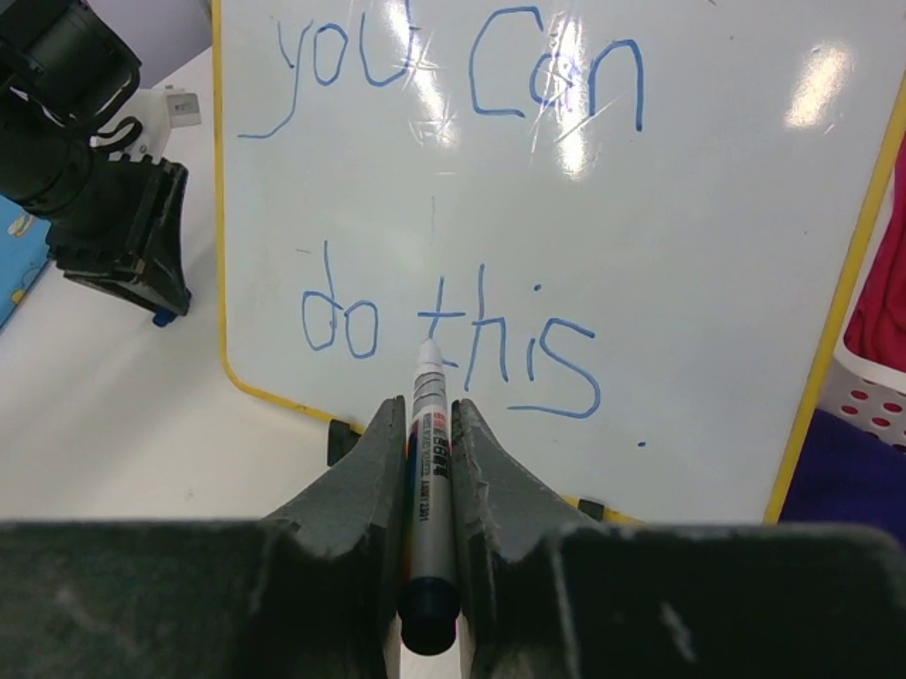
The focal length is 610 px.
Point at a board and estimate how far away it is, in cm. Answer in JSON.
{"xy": [558, 184], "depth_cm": 28.8}
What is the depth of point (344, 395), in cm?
38.0
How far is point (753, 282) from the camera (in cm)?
25.9
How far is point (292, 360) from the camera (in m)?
0.393
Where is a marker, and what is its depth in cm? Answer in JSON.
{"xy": [429, 597], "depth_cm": 9.2}
